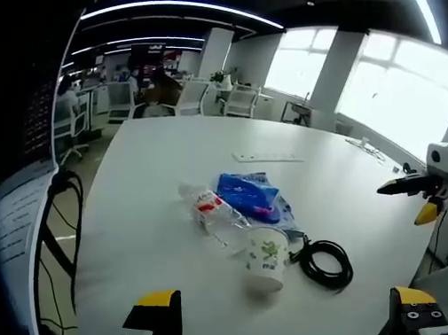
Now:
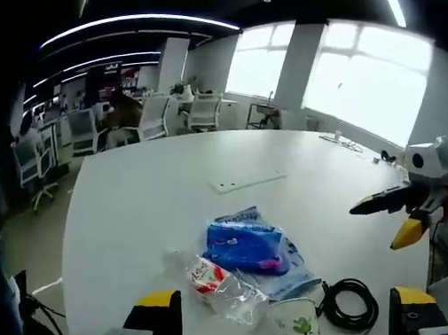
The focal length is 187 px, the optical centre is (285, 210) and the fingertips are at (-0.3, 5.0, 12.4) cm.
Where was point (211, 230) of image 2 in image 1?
[223, 177]
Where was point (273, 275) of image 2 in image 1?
[264, 221]
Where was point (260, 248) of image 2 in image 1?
[258, 198]
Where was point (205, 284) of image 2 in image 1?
[206, 204]
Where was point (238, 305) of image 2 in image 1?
[227, 229]
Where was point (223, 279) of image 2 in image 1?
[220, 204]
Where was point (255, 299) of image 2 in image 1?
[242, 228]
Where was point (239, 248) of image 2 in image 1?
[242, 195]
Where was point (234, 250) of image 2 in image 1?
[237, 195]
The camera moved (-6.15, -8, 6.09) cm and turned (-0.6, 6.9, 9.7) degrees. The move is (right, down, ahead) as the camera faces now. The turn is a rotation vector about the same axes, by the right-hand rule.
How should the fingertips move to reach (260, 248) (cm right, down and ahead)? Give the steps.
Match in image 1: (258, 198)
Lens distortion: small
Without the rotation = (258, 198) rotated by (0.6, -6.9, -9.7) degrees = (233, 202)
Shift in y = 202 − 248 = -46 px
Pixels from centre = 202 − 210 = -8 px
Depth = (focal length × move down − pixels from centre × move ahead) ÷ shift = (187 × (-8) − (-8) × 6.09) ÷ (-46) = (-1496 − (-48.72)) ÷ (-46) = -1447.28 ÷ (-46) = 31.5 cm
Right of the camera ≈ -4.3 cm
Down from the camera ≈ 6.6 cm
From the fingertips = (right, down, depth) − fingertips = (-4.3, 6.6, 31.5) − (-0.3, 5.0, 12.4) = (-4.0, 1.6, 19.1) cm
If I closed now, would that point be between the fingertips? no
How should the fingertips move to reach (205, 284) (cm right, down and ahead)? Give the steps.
Match in image 1: (206, 204)
Lens distortion: too large to triangulate
Estimated depth ≈ 20.8 cm
Right of the camera ≈ -10.1 cm
Down from the camera ≈ 9.4 cm
From the fingertips = (right, down, depth) − fingertips = (-10.1, 9.4, 20.8) − (-0.3, 5.0, 12.4) = (-9.8, 4.4, 8.4) cm
If I closed now, would that point be between the fingertips? no
